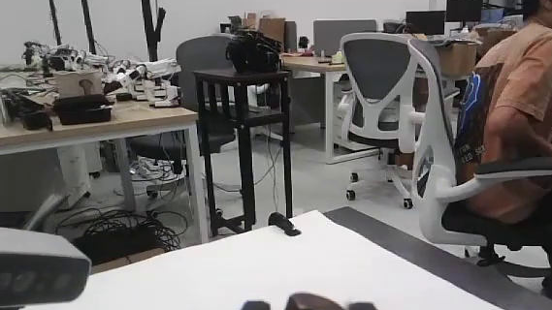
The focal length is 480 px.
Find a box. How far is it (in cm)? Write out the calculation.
Location: (458, 56)
Edge pixels: (456, 43), (456, 77)
Apparent size = 77 − 43 = 34 px
Physical size ≈ 18.7 cm
Distance from the camera = focal length × physical size ÷ apparent size = 480 × 18.7 ÷ 34 = 264.0 cm
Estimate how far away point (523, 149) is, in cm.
131.6
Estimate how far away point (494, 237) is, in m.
1.494
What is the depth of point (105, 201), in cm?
287.0
